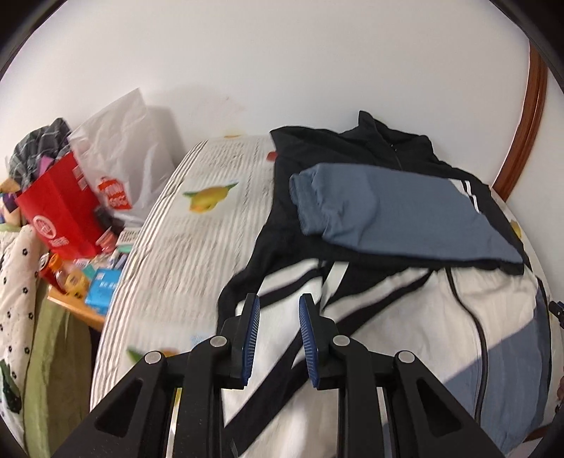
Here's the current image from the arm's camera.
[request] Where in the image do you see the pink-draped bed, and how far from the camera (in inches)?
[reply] I can't tell, because I don't see any pink-draped bed.
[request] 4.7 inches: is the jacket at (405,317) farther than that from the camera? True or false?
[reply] true
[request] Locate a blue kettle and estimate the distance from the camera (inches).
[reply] I can't tell, because I don't see any blue kettle.
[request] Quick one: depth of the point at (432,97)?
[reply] about 12.5 inches
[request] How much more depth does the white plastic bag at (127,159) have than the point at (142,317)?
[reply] about 6.3 inches
